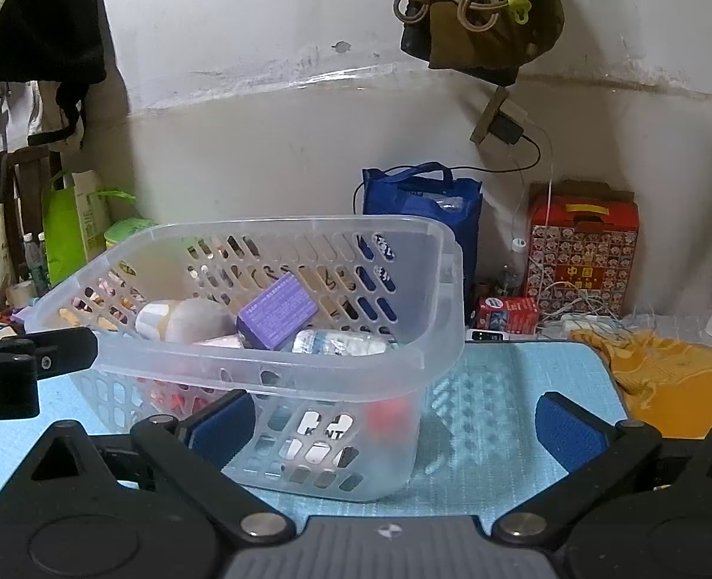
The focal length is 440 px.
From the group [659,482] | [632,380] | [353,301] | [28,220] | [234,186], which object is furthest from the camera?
[28,220]

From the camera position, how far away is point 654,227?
884mm

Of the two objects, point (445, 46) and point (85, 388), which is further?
point (445, 46)

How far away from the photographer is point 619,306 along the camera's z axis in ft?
3.133

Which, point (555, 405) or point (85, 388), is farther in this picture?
point (85, 388)

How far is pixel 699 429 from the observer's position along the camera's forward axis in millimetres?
488

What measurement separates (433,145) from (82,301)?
0.815 metres

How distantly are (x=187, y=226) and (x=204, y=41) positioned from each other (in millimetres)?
814

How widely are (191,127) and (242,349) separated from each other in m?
1.022

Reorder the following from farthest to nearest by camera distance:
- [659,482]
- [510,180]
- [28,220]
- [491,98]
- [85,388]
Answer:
[28,220], [510,180], [491,98], [85,388], [659,482]

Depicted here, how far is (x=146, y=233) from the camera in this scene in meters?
0.374

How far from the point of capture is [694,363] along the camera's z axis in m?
0.607

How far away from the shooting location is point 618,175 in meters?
0.857

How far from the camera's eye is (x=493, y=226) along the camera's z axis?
98.9 centimetres

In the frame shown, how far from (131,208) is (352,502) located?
1197 millimetres

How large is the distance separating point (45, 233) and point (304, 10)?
88.4 centimetres

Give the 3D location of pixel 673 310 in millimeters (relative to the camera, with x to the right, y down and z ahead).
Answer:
(849, 58, 963)

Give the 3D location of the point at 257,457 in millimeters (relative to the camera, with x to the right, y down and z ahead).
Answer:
(-61, 101, 251)

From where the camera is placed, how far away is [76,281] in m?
0.296

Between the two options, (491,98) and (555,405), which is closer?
(555,405)

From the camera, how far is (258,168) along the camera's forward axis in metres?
1.051

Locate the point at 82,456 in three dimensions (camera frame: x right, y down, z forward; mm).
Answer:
(-52, 31, 67)

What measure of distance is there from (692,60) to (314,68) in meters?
0.877
